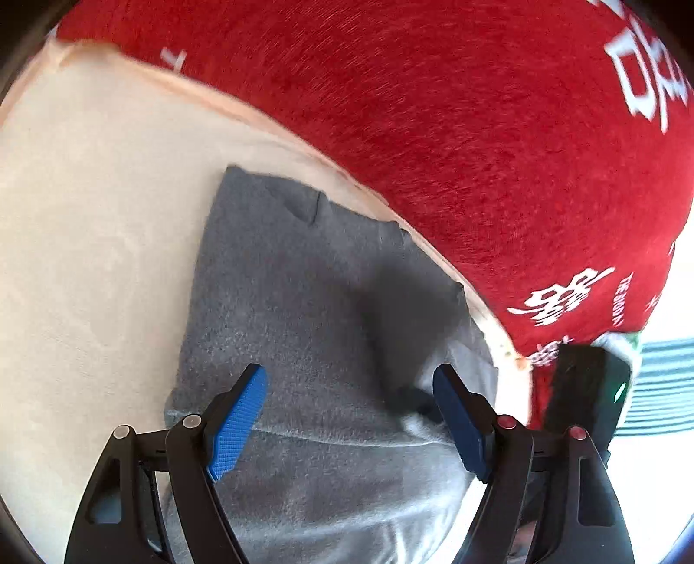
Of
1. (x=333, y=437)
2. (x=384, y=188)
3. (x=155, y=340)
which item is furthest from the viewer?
(x=384, y=188)

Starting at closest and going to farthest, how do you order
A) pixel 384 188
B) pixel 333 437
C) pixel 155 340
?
pixel 155 340
pixel 333 437
pixel 384 188

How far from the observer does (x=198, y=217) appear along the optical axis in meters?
0.164

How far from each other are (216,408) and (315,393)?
0.110 meters

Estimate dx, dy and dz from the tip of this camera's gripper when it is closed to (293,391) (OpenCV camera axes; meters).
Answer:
(-0.038, 0.034, 0.041)

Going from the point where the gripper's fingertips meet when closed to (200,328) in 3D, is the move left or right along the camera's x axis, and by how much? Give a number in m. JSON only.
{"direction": "left", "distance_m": 0.089}

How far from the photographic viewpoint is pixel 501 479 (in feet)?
0.156

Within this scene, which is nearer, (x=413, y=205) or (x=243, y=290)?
(x=243, y=290)

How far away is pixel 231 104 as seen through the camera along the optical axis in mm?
186

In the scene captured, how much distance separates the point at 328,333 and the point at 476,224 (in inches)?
8.39

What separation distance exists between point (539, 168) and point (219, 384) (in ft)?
1.071

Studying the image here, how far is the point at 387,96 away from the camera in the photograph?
17.2cm

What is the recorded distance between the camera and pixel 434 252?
0.348 meters

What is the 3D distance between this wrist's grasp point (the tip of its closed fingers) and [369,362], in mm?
99

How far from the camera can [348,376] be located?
0.675 ft

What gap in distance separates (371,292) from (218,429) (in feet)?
0.629

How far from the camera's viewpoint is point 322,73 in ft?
0.522

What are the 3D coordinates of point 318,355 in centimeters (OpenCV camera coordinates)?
(-2.3, 4.8, 19.3)

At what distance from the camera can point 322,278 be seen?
207 mm

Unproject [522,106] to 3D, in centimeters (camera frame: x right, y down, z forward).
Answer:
(15.0, -16.1, 14.9)

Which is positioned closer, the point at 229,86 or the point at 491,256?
the point at 229,86

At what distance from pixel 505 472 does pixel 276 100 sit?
0.926 feet

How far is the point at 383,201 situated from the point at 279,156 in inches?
5.06

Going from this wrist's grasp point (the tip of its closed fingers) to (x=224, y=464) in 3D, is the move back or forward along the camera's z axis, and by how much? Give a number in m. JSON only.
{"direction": "back", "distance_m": 0.065}

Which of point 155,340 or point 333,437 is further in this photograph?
point 333,437

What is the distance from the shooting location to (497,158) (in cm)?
19.9

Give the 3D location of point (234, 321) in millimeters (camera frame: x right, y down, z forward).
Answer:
(-72, 19, 155)
